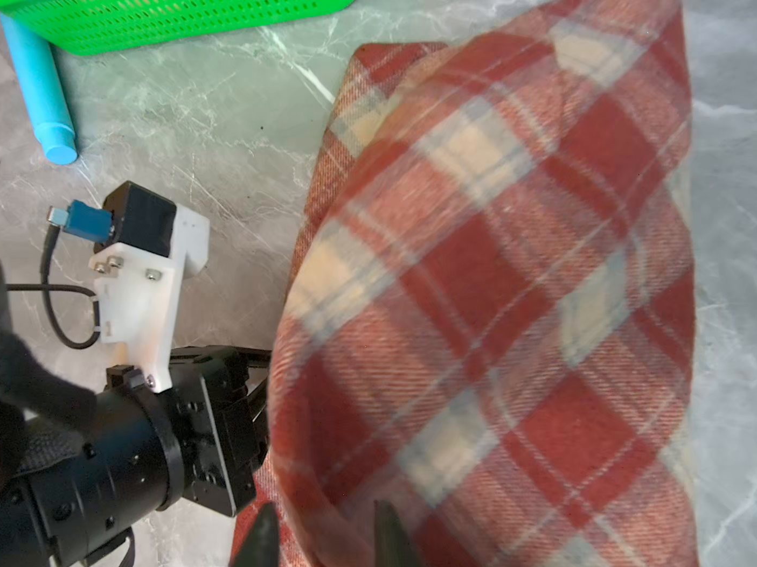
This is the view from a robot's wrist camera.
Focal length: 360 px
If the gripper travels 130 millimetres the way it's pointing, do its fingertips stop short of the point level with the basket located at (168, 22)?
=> Yes.
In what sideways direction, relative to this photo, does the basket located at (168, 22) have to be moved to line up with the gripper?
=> Right.
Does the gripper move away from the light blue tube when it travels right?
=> Yes.
